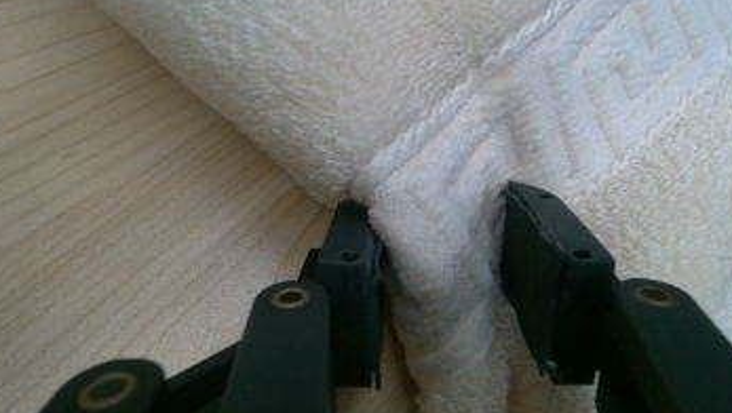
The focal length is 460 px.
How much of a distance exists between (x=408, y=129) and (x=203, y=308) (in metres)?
0.059

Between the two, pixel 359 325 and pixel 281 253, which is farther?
pixel 281 253

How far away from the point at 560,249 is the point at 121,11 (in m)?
0.093

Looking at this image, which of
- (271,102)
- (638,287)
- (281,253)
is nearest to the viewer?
(638,287)

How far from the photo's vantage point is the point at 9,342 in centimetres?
9.3

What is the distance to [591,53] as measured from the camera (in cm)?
11.7

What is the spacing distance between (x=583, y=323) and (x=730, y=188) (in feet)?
0.230

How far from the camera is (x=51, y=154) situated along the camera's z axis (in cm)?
10.9

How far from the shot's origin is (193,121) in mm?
119

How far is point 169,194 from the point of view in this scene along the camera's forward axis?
0.362ft

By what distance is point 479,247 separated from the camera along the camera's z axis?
9.1cm

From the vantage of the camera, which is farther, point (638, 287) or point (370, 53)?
point (370, 53)

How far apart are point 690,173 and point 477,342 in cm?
7.0

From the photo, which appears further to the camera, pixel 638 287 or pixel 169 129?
pixel 169 129

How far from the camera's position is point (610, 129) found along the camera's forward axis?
108 mm

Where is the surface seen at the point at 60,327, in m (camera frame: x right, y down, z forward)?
(-0.061, 0.024, 0.095)

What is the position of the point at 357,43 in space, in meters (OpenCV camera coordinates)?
(-0.002, -0.034, 0.095)

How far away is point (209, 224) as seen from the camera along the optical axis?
0.109 m

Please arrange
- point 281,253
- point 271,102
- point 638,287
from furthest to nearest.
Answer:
point 281,253, point 271,102, point 638,287

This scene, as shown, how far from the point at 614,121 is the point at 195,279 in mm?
107

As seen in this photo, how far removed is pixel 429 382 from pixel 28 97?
113 mm

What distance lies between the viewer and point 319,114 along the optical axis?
0.295 feet

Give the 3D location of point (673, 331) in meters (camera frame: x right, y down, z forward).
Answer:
(0.041, 0.017, 0.058)
